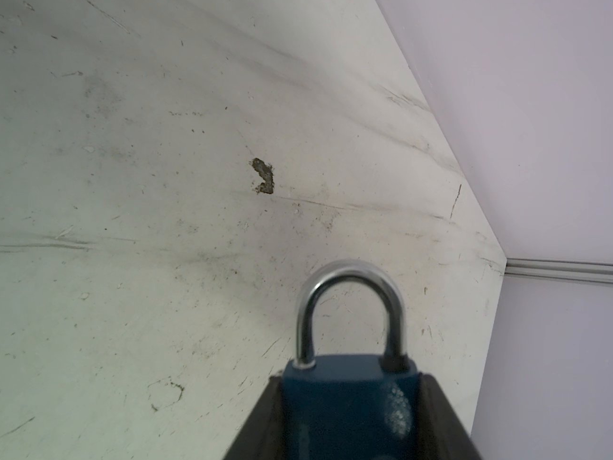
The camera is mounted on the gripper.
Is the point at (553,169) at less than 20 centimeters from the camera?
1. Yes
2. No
2
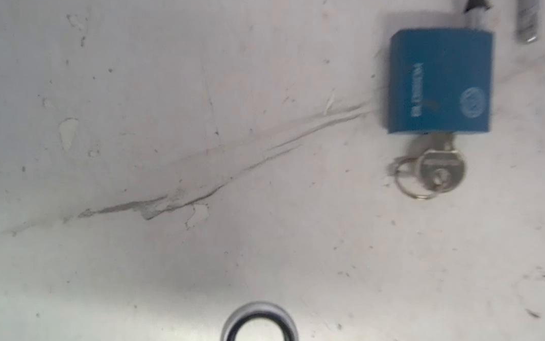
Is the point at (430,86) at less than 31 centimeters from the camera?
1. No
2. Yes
2
